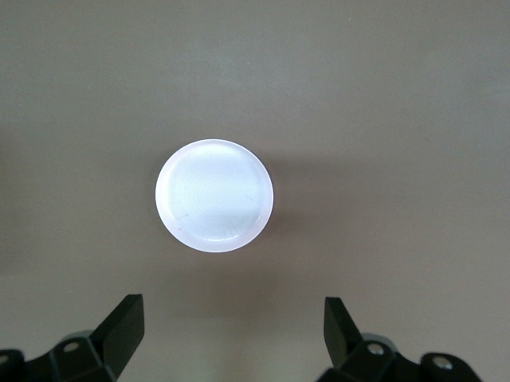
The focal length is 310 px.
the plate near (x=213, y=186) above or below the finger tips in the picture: above
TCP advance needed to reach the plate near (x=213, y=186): 34.2 centimeters
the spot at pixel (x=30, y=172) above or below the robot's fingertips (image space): above
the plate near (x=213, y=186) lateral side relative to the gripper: left
